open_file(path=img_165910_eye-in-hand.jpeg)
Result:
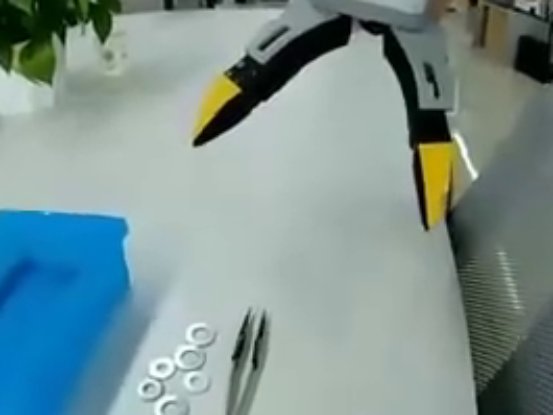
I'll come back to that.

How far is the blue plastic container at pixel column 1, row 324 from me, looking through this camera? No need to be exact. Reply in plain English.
Close to 259 mm.
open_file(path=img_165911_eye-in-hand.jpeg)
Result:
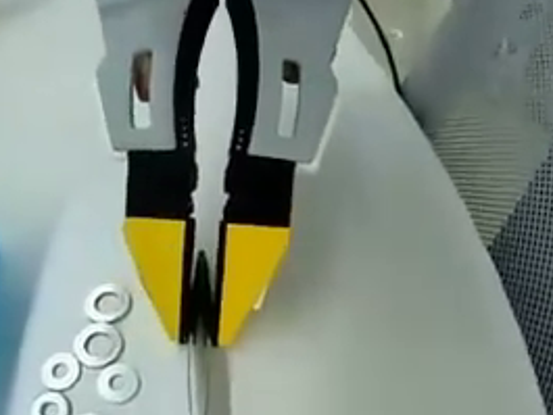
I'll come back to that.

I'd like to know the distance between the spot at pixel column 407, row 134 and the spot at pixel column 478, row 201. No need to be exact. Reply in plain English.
Roughly 62 mm.
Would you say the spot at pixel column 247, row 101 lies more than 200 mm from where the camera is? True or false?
false
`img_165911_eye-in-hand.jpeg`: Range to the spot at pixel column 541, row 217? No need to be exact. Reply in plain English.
The camera is 225 mm from the spot at pixel column 541, row 217.
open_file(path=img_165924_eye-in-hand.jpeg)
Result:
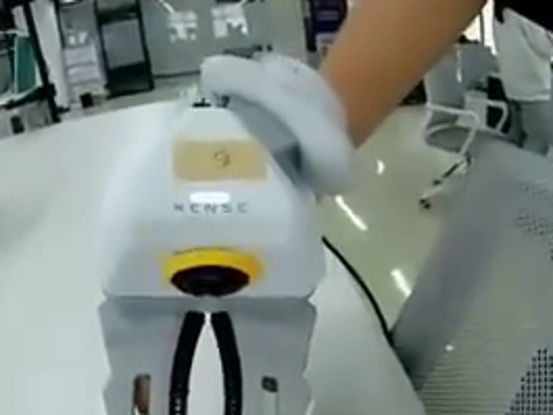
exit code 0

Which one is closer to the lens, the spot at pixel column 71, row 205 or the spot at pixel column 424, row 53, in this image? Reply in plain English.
The spot at pixel column 424, row 53 is closer.
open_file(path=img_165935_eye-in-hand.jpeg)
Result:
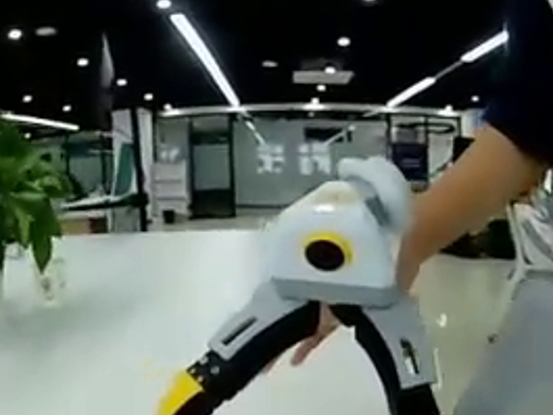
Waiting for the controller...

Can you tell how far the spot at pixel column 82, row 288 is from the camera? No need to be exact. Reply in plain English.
Approximately 845 mm.
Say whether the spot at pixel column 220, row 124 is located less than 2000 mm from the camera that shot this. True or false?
false
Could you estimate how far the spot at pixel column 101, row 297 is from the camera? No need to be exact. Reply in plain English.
I'd estimate 775 mm.
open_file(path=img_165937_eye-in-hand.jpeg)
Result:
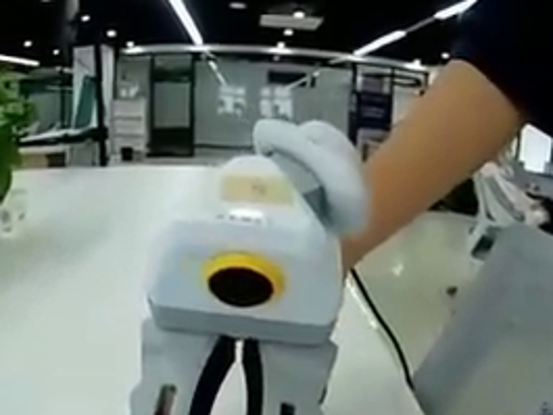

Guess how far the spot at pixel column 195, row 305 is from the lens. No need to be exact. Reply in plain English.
Approximately 161 mm.
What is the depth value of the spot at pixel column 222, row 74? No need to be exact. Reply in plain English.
About 5465 mm from the camera.
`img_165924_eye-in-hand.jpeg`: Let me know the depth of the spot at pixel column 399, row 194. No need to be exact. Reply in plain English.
The depth is 2772 mm.
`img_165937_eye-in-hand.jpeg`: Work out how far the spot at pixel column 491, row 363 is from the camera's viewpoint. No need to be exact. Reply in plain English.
Close to 301 mm.
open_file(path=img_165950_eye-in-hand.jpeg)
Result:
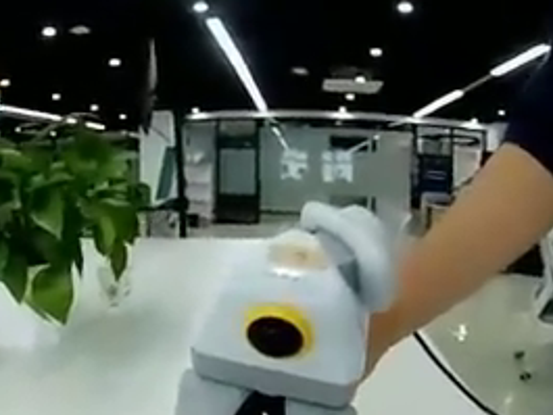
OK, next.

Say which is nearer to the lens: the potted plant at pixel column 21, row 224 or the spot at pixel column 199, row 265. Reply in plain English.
Should be the potted plant at pixel column 21, row 224.
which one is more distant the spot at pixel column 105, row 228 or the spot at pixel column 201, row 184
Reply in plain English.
The spot at pixel column 201, row 184 is more distant.
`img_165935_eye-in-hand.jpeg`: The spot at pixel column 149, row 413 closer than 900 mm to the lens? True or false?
true
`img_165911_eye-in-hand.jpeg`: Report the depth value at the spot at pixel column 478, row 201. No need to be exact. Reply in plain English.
It's roughly 266 mm from the lens.
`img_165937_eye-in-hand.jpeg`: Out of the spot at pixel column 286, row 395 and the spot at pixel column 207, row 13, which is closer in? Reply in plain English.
The spot at pixel column 286, row 395 is in front.
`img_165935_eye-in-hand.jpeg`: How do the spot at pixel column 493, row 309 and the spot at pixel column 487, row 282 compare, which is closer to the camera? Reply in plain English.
The spot at pixel column 493, row 309, it seems.
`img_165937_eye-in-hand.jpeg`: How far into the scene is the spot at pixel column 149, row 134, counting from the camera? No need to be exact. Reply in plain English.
Roughly 5407 mm from the viewpoint.
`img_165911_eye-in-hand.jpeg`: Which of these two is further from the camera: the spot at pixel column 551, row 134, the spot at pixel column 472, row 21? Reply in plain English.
The spot at pixel column 472, row 21, I'd say.
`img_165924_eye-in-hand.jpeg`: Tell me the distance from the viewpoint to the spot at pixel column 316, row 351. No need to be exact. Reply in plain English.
Approximately 307 mm.
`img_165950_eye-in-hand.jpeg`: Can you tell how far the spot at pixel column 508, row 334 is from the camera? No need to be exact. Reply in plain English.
Depth: 2963 mm.
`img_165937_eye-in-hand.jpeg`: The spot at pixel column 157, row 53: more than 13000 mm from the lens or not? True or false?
false
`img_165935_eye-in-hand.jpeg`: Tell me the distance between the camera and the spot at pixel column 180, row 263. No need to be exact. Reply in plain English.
Somewhere near 1092 mm.
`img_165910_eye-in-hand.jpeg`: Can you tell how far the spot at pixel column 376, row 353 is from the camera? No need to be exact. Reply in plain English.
I'd estimate 262 mm.
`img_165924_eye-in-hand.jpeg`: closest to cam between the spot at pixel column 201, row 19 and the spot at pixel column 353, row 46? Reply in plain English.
The spot at pixel column 353, row 46, it seems.
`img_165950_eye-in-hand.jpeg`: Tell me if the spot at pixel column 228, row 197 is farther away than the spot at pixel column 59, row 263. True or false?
true
